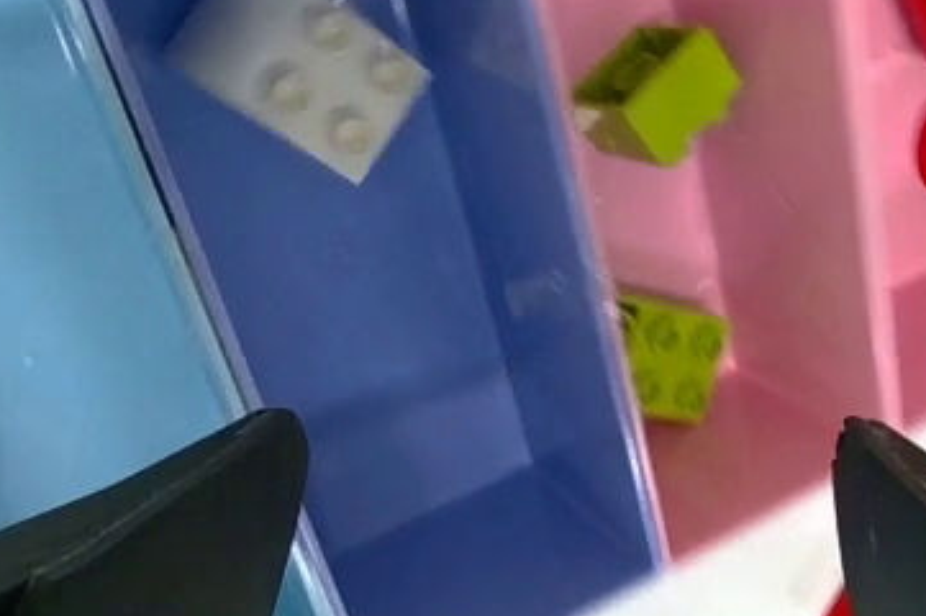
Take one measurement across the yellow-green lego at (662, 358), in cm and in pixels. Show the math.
Real size: about 3.3 cm
Edges: (648, 417), (676, 305)
Size in the image = sqrt((676 - 648)^2 + (417 - 305)^2) = 115 px
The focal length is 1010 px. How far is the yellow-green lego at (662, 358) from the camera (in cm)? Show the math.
Distance = focal length * real size / size in the image = 1010 * 3.3 / 115 = 29.0 cm
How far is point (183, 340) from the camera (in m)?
0.242
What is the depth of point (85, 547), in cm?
9.0
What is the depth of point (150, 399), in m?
0.243
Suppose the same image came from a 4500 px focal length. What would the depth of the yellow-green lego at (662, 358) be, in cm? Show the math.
Distance = focal length * real size / size in the image = 4500 * 3.3 / 115 = 129.1 cm
